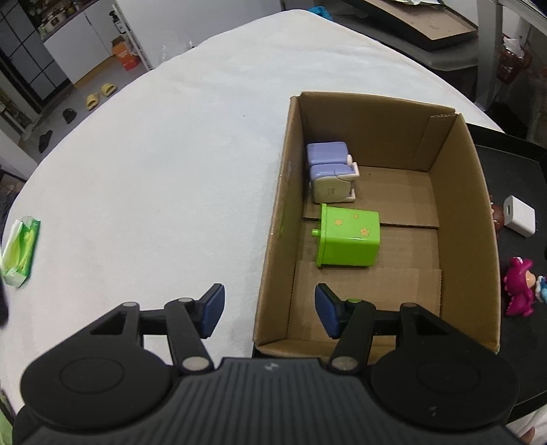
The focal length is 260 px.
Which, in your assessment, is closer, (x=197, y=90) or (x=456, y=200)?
(x=456, y=200)

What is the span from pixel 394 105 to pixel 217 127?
0.230 m

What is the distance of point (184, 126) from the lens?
1.104 ft

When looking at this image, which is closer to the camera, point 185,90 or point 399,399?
point 399,399

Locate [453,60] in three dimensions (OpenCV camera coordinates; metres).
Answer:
(0.405, -0.371, 0.357)

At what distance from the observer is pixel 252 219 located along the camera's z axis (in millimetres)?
252

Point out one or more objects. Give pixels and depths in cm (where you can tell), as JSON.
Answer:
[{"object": "green toy bin", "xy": [349, 240], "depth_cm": 17.8}, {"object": "open cardboard box", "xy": [472, 192], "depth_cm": 14.2}, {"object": "charger", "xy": [520, 216]}, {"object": "purple-and-white toy", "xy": [332, 175], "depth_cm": 20.1}, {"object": "white cloth", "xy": [154, 171], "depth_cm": 31.0}, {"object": "green-and-white tissue pack", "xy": [21, 253]}]

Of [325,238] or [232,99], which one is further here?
[232,99]

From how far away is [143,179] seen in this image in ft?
1.015

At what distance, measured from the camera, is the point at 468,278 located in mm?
138

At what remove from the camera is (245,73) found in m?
0.369

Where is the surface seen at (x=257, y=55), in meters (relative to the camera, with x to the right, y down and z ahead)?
(-0.024, -0.315, 0.389)

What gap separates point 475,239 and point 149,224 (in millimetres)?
318

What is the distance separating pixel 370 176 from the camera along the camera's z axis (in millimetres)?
237

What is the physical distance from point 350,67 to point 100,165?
439 mm

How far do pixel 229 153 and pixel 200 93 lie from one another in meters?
0.163

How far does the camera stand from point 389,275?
195 millimetres

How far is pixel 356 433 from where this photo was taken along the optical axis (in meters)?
0.036
